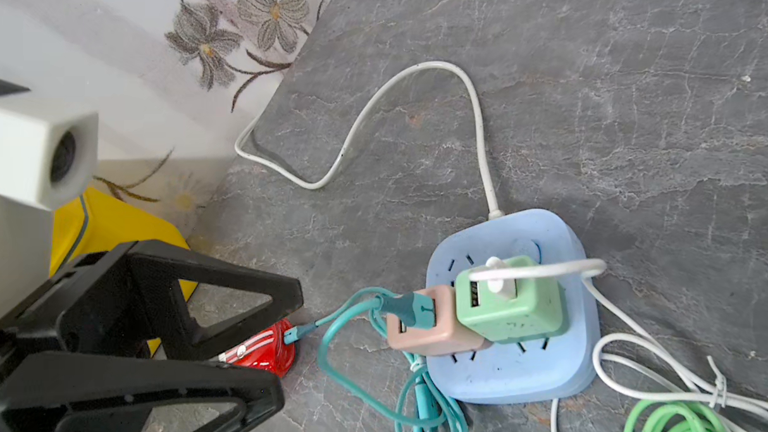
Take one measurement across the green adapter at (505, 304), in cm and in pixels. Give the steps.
Physical size ≈ 5.0 cm
Edges: (456, 304), (562, 304)
Size in the image = 562 - 456 = 106 px
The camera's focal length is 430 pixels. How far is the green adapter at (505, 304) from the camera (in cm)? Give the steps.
Depth = focal length * physical size / size in the image = 430 * 5.0 / 106 = 20.3 cm
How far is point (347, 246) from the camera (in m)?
0.383
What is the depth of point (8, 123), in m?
0.125
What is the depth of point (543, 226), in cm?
24.5
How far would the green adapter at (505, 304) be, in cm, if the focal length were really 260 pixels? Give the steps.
Depth = focal length * physical size / size in the image = 260 * 5.0 / 106 = 12.3 cm
